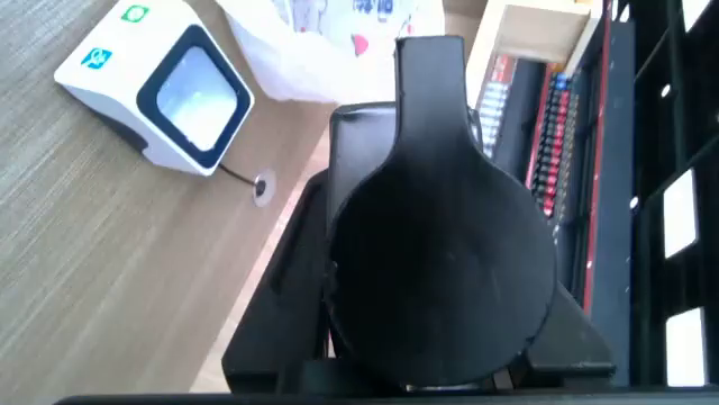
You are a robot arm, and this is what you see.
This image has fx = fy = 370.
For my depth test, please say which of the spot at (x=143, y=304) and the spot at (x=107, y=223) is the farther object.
The spot at (x=143, y=304)
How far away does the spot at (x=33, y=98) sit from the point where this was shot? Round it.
Approx. 24cm
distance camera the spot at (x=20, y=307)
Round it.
Approx. 27cm
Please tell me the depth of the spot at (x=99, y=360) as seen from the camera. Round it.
Approx. 35cm
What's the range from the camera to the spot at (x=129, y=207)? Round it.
Approx. 34cm
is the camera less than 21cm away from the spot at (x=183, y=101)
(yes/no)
No
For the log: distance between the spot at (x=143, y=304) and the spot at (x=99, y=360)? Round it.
Approx. 6cm
